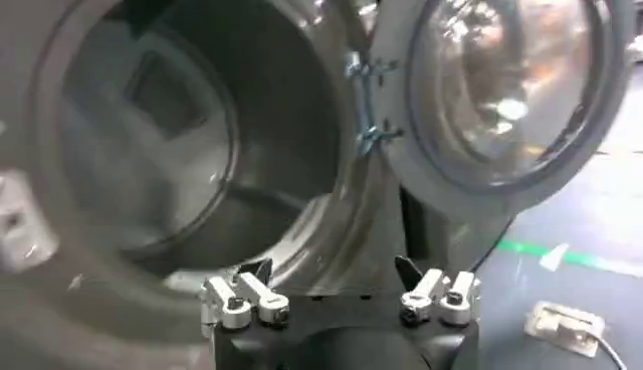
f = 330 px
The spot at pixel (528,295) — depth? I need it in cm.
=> Close to 87.3 centimetres.
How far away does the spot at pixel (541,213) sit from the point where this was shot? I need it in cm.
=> 120.0 centimetres, roughly.
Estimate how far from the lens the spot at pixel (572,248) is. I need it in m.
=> The spot at pixel (572,248) sits about 0.993 metres away.
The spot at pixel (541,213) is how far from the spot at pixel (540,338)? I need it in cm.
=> Best guess: 59.6 centimetres.
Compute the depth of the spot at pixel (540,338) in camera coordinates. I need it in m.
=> It's roughly 0.751 metres from the lens.
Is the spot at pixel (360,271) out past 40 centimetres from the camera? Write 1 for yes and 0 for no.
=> 1
